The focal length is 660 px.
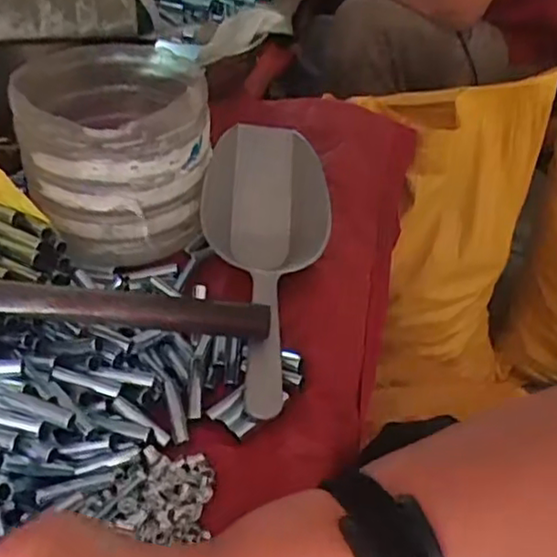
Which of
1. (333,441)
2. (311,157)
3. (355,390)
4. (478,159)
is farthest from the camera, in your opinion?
(478,159)

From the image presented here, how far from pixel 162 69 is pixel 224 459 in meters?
0.338

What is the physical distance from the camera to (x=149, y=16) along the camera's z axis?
787 mm

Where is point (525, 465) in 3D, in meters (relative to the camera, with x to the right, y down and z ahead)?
(0.112, 0.085, 0.306)

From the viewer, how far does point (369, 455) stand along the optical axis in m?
0.425

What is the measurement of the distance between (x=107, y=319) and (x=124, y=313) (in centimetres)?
1.3

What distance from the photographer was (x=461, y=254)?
0.865m

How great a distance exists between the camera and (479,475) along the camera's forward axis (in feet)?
0.998

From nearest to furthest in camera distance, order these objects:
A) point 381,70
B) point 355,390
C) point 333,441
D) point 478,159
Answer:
point 333,441 → point 355,390 → point 478,159 → point 381,70

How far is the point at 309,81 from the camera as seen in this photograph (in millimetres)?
1023

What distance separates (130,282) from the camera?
1.777 ft

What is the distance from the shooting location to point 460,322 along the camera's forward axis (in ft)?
2.984

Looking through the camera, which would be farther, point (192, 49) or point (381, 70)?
point (381, 70)

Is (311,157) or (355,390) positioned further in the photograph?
(311,157)

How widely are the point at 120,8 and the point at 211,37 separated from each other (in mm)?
186

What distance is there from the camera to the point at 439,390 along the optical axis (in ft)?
2.703

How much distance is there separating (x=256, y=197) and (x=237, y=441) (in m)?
0.217

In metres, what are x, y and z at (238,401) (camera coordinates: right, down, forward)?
(-0.028, 0.084, 0.461)

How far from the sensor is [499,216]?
0.854 m

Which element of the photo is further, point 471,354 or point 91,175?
point 471,354

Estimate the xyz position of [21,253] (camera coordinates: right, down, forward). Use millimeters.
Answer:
(-188, -18, 484)

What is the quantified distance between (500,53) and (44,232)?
0.843m

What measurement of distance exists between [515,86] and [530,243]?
56.1 centimetres
